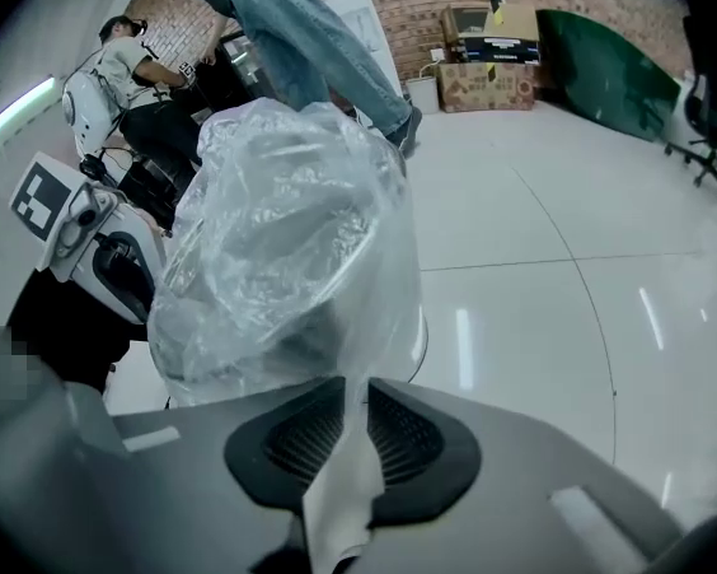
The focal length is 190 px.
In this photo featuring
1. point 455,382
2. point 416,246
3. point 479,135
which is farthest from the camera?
point 479,135

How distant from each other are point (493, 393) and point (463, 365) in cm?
6.6

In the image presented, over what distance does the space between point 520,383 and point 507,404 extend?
0.124ft

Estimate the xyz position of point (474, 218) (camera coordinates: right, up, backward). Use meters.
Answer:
(0.290, 0.170, -0.418)

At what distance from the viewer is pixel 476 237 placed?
1.280 feet

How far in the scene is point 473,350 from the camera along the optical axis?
0.28m

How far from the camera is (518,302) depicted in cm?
29.1

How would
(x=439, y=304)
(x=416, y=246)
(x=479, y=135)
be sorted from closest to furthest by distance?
(x=439, y=304) → (x=416, y=246) → (x=479, y=135)

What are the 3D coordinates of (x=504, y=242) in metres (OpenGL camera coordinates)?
(0.324, 0.098, -0.359)

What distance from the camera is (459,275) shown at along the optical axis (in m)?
0.36

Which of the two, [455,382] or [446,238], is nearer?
[455,382]

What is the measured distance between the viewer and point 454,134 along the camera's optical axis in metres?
0.69

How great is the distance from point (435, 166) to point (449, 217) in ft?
0.95

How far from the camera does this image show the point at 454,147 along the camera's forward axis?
62.3cm

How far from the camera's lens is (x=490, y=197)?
43.4cm

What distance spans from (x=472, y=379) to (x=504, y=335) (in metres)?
0.09

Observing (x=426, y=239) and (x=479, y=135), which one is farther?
(x=479, y=135)

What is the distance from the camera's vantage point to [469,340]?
0.29m

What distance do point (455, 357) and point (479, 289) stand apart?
13.8 centimetres

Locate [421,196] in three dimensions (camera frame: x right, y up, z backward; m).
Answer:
(0.187, 0.268, -0.521)

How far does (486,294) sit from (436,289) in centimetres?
9.6

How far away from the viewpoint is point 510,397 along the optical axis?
0.23 m

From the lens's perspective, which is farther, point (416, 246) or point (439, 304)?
point (416, 246)
